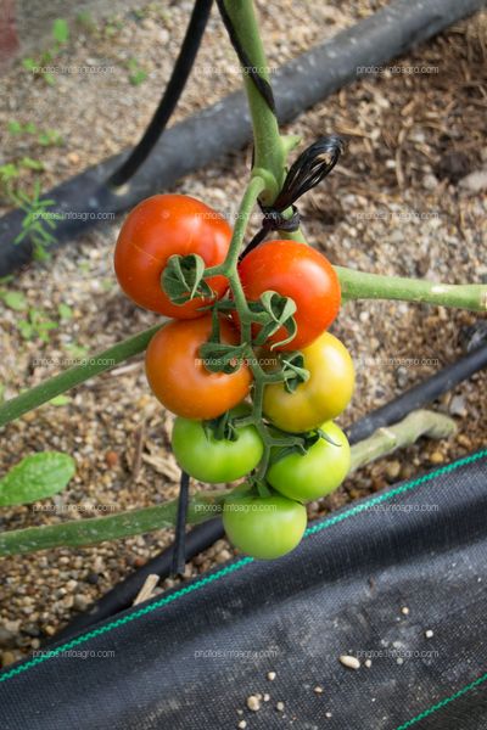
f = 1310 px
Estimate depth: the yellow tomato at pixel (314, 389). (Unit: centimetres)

74.3

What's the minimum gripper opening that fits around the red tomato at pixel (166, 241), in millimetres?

66

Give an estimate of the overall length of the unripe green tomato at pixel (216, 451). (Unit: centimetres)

5.2

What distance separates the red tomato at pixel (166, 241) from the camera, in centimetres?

71.0

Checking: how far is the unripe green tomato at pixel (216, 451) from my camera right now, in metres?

0.757

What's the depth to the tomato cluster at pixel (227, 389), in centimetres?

72.9

